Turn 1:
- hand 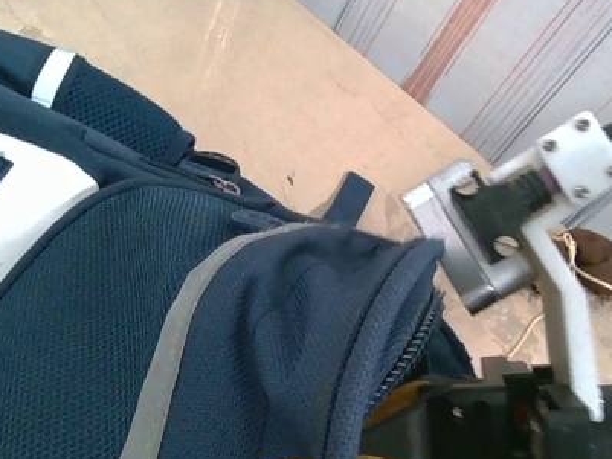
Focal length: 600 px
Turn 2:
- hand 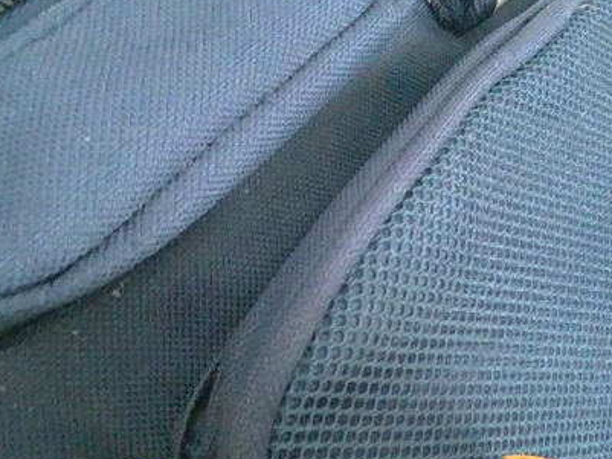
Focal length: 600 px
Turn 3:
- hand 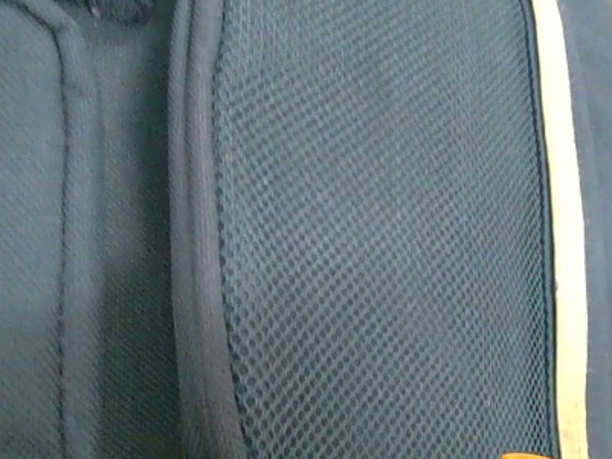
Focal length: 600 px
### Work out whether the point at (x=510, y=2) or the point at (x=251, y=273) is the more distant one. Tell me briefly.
The point at (x=510, y=2), it's more distant.

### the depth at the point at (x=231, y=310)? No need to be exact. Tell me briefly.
Around 10 cm.

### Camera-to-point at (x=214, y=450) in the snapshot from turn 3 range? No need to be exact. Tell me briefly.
10 cm, roughly.

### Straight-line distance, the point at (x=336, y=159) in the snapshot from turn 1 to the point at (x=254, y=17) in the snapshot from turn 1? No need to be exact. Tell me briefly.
18 cm or so.

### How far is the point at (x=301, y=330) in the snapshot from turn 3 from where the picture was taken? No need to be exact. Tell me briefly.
Approximately 11 cm.

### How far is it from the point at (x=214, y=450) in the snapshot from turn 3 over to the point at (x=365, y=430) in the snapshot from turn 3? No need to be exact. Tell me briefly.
About 3 cm.

